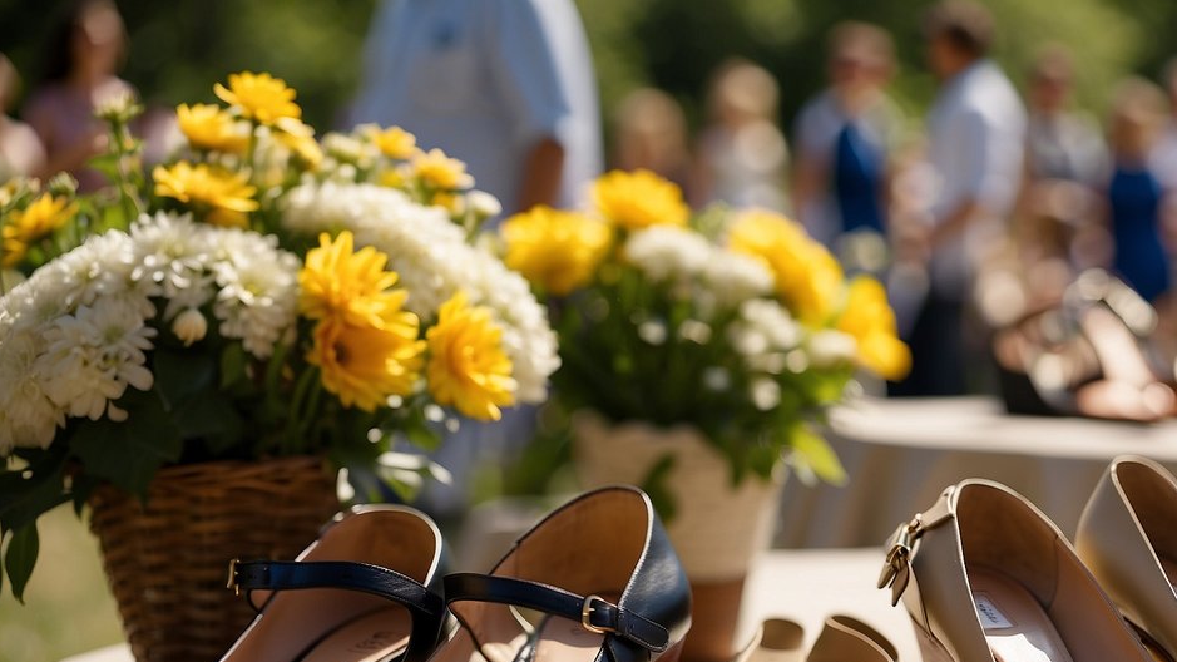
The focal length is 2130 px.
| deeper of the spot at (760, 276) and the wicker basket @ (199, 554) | spot at (760, 276) |
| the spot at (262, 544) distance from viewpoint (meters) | 1.216 |
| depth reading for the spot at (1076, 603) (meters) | 1.174 |
